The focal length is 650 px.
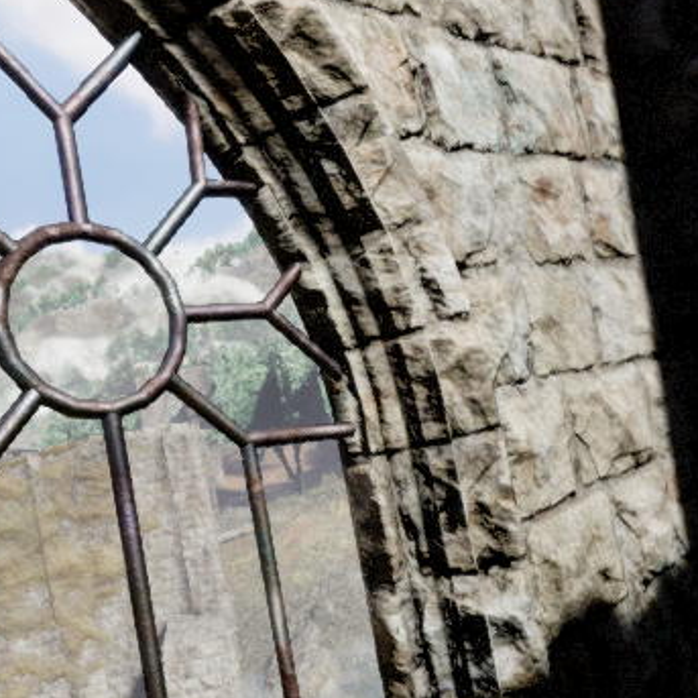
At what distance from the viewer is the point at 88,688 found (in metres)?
22.3

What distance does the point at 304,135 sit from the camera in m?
1.83

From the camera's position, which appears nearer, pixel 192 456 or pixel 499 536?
pixel 499 536

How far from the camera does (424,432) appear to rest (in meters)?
1.91

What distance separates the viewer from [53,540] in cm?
2261

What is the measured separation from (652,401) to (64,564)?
24.2m

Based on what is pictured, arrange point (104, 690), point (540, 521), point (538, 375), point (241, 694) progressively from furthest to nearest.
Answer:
1. point (104, 690)
2. point (241, 694)
3. point (538, 375)
4. point (540, 521)

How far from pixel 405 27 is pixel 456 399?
47.7 inches

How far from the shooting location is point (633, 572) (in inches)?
95.9

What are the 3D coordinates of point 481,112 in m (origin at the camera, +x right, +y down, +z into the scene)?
(0.45, -0.82, 2.35)

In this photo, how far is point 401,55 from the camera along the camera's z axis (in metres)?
2.13

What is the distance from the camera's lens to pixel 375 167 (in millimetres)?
1894

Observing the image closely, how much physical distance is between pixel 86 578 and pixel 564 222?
24.3 m

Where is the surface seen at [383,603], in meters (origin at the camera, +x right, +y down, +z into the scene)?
(0.10, 0.77, 1.93)

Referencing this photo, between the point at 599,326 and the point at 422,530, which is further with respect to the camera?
the point at 599,326

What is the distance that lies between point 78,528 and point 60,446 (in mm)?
3075

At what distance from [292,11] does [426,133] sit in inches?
22.7

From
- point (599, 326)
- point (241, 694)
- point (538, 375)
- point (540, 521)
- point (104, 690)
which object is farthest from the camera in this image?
point (104, 690)

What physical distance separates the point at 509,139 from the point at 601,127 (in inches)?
28.2

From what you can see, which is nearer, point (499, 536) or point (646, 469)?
point (499, 536)

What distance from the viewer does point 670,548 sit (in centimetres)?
264

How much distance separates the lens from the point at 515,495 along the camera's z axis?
2079 millimetres

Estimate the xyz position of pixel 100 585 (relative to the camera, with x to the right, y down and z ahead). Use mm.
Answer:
(-9182, 8751, 23019)
